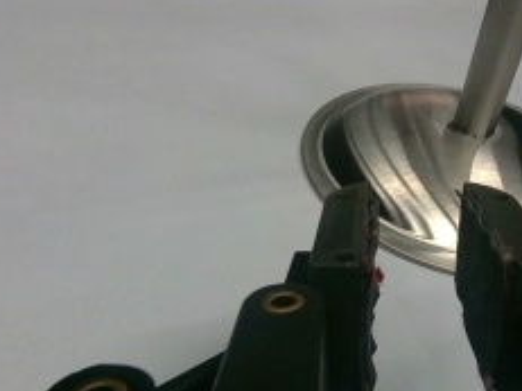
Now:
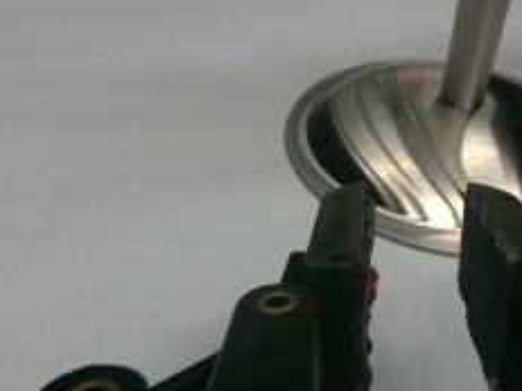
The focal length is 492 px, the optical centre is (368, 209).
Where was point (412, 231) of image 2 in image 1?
[418, 247]
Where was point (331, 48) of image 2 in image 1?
[345, 68]
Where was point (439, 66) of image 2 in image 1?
[449, 92]
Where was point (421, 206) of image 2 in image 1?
[427, 224]
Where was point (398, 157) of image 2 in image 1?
[407, 177]
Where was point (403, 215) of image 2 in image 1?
[409, 231]
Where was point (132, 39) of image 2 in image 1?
[151, 44]
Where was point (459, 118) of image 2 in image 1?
[471, 144]
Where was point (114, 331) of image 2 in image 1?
[123, 326]
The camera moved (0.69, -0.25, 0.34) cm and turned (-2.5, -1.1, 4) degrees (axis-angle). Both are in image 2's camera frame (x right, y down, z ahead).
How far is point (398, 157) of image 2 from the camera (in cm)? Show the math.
In image 1: (407, 177)
Lens distortion: small
Corrected for the turn = (407, 177) rotated by (2.5, 1.1, -4) degrees = (414, 152)
Disparity in x = 414 − 398 = 16 px
Pixels from centre = 414 − 368 = 46 px
Depth = (focal length × move right − pixels from centre × move ahead) ÷ disparity = (492 × 0.69 − 46 × 0.34) ÷ 16 = (339.48 − 15.64) ÷ 16 = 323.84 ÷ 16 = 20.2 cm
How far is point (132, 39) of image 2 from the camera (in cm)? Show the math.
In image 1: (151, 44)
Lens distortion: small
Corrected for the turn = (151, 44) rotated by (2.5, 1.1, -4) degrees = (147, 37)
Disparity in x = 147 − 132 = 15 px
Pixels from centre = 147 − 368 = -221 px
Depth = (focal length × move right − pixels from centre × move ahead) ÷ disparity = (492 × 0.69 − (-221) × 0.34) ÷ 15 = (339.48 − (-75.14)) ÷ 15 = 414.62 ÷ 15 = 27.6 cm
